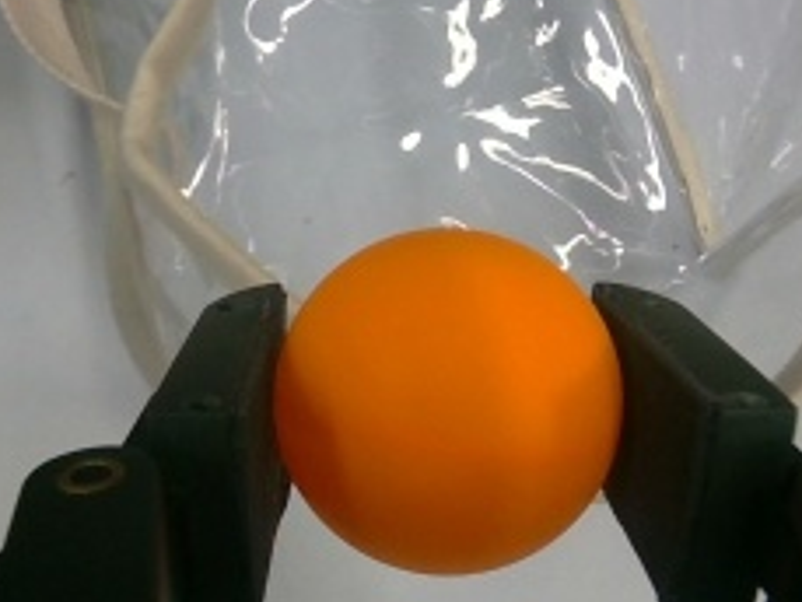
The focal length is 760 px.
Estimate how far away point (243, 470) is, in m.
0.079
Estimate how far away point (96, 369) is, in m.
0.331
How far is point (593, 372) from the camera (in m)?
0.093
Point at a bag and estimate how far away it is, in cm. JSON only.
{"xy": [691, 110], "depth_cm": 33.0}
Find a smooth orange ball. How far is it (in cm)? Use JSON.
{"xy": [450, 383], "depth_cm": 8.8}
